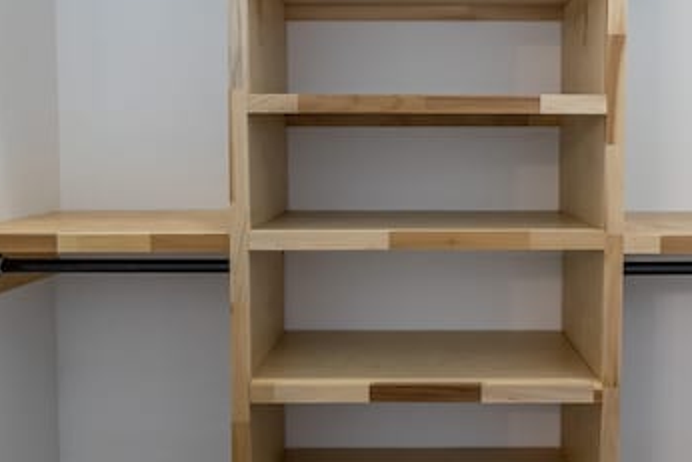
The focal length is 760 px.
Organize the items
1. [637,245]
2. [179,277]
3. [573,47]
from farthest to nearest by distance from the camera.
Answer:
[179,277] > [573,47] > [637,245]

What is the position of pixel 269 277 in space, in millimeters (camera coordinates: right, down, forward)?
(-154, 92, 1577)

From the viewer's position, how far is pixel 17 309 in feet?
5.46

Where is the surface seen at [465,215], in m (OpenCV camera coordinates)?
(0.26, -0.04, 1.65)

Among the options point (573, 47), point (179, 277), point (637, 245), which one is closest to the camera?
point (637, 245)

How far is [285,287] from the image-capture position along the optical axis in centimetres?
177

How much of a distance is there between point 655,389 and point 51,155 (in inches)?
58.6

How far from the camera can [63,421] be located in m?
1.88

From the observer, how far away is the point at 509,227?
4.52 feet

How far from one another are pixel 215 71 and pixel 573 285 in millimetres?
933

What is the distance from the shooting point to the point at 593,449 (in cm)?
140

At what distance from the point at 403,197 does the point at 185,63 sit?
58 centimetres

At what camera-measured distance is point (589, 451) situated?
1.44 meters

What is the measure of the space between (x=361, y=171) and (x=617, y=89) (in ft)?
2.15

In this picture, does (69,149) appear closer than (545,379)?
No

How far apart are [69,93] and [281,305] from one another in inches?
27.1

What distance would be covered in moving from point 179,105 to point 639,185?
3.53ft

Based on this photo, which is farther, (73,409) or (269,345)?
(73,409)

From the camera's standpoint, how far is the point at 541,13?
64.8 inches

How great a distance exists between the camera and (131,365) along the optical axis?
1861mm

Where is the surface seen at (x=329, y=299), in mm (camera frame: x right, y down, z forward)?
(-36, 155, 1781)

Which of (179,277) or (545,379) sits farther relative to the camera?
(179,277)

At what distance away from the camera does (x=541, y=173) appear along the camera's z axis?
66.9 inches
